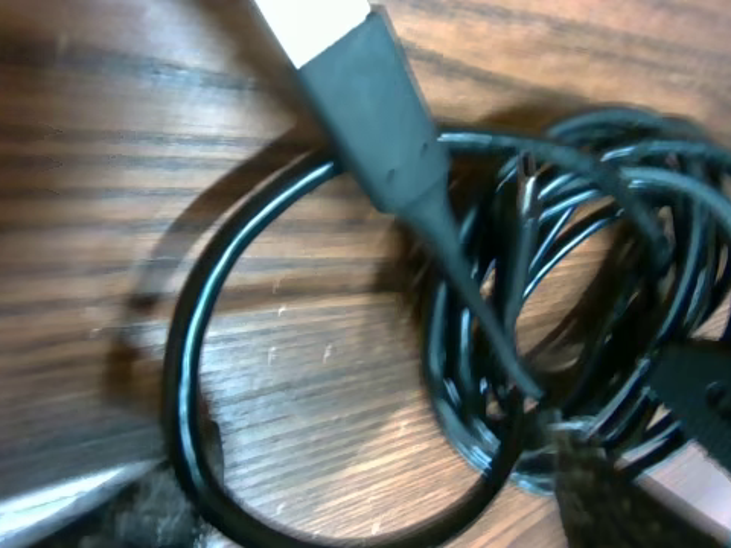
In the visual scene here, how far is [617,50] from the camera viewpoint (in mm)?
118

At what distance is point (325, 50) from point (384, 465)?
0.110 meters

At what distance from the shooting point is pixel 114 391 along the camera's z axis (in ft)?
0.287

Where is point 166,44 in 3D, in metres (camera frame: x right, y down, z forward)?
(-0.028, -0.032, 0.071)

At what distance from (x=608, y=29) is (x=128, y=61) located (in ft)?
0.344

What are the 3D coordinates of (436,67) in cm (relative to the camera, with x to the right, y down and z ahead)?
(1.4, -4.0, 9.4)

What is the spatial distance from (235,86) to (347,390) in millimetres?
70

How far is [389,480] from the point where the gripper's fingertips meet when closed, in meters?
0.051

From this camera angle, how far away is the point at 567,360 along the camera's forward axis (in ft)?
0.533

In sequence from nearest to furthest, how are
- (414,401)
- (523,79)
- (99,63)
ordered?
(99,63) < (523,79) < (414,401)

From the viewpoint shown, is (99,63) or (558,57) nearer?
(99,63)

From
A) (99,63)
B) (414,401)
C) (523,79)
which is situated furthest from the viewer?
(414,401)

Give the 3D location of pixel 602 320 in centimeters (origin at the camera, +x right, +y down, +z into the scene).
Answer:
(7.0, 1.4, 14.1)

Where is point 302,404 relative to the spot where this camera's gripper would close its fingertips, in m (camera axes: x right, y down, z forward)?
(-0.019, -0.005, 0.016)

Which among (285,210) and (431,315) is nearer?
(285,210)

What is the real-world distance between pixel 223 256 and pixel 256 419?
4.2 centimetres

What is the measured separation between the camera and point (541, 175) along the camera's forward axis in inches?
3.86

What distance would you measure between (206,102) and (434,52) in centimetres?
4.4

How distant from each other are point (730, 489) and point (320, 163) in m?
0.492

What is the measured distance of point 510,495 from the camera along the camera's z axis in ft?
0.608

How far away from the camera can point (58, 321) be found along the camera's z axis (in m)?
0.078

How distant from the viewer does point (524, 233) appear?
0.314ft

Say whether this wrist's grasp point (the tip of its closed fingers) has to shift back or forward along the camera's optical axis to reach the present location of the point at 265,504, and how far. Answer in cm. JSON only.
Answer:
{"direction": "forward", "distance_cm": 2.2}

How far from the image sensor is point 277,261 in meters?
0.094

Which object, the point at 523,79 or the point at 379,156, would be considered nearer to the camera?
the point at 379,156

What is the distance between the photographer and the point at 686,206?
0.120m

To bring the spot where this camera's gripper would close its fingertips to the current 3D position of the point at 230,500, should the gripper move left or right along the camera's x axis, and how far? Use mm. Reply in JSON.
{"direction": "left", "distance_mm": 30}
